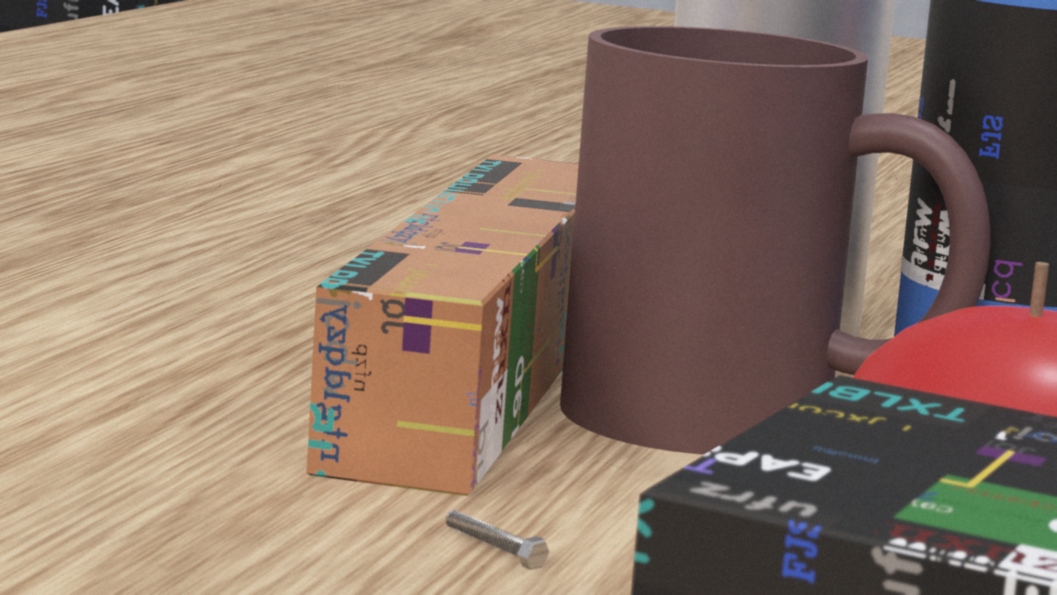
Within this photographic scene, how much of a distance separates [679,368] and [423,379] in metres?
0.077

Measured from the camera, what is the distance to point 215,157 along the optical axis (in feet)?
3.120

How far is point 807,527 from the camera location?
0.352 meters

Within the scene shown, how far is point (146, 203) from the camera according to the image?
0.855m

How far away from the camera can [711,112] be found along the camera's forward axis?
58.4cm

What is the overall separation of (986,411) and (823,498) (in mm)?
66

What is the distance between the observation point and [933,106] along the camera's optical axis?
2.036 feet

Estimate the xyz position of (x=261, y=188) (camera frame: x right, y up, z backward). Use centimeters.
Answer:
(-9.9, 4.1, -89.6)

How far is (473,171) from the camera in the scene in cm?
70.4

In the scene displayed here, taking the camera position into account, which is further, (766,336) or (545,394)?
(545,394)

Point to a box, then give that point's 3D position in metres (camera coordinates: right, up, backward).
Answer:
(445, 331), at (-0.019, -0.008, -0.549)

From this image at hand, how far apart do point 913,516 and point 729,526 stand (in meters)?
0.028

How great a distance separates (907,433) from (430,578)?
0.441 ft

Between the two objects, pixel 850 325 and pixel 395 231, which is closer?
pixel 395 231

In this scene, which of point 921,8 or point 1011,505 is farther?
point 921,8

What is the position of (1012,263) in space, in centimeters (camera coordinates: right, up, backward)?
(12.3, 0.9, -61.0)

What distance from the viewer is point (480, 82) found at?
120.0 cm

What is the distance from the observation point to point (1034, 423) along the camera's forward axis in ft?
1.362
